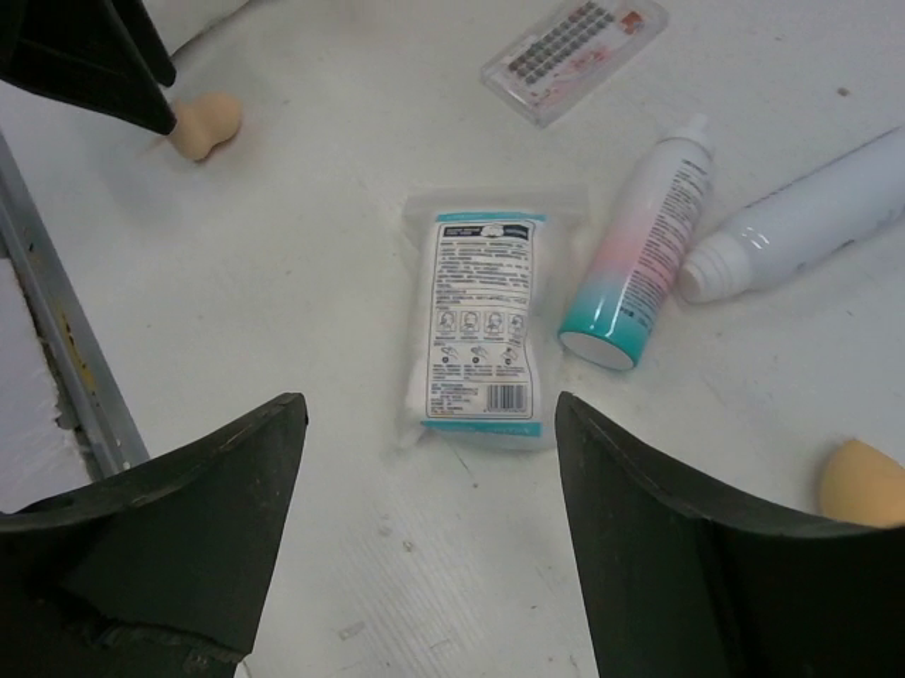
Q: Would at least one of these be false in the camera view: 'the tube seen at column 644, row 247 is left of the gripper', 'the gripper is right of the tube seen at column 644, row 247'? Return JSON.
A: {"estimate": "yes"}
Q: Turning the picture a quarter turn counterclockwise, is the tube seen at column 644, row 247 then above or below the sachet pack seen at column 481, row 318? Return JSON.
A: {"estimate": "above"}
